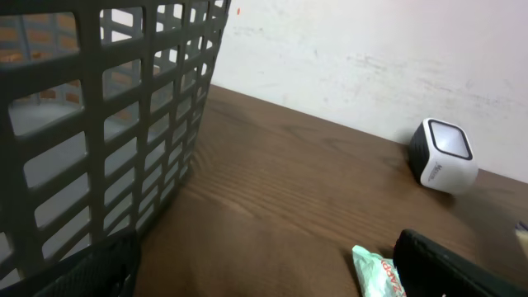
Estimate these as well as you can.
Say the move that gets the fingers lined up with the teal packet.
4.4 inches right and 6.1 inches down, roughly.

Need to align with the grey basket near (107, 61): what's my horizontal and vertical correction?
Slide 2.5 inches left and 2.2 inches up.

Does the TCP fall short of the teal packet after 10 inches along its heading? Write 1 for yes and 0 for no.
0

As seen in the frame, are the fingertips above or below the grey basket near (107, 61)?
In the frame, the fingertips are below the grey basket near (107, 61).

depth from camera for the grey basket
Approximately 4.2 inches.

